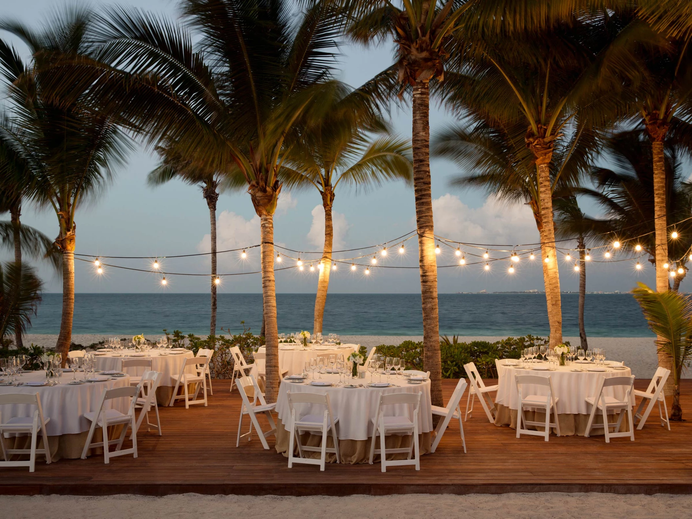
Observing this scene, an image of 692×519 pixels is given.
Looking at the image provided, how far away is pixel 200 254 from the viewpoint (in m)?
11.2

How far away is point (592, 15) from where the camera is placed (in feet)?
29.4

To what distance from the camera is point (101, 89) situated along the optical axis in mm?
7082

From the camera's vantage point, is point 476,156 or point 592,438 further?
point 476,156

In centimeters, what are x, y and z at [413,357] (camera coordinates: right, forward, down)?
(140, 1190, 204)

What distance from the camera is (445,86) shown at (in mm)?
10414

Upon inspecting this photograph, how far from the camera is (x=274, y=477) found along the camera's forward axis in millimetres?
5066

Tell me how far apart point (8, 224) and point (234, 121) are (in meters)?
9.08

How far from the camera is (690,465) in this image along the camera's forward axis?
5461mm

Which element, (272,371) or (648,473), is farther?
(272,371)

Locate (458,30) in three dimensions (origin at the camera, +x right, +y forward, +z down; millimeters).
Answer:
(1633, 8359, -3334)

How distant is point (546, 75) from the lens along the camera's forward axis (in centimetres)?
918

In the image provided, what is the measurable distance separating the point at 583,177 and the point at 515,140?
5.40m

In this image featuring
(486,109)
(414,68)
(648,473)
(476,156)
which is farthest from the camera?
(476,156)

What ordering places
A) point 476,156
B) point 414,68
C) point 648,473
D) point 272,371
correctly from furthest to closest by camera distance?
point 476,156
point 272,371
point 414,68
point 648,473

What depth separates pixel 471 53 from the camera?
9227 mm

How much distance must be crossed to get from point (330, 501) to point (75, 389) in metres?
2.91

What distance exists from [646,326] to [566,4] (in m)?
41.3

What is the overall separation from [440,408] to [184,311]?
47.5 m

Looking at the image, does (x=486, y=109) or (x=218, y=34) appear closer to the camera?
(x=218, y=34)

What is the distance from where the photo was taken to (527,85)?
9.45 metres

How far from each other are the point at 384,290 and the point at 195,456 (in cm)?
3476

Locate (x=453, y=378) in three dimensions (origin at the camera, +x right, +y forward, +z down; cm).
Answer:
(218, 1163, 242)
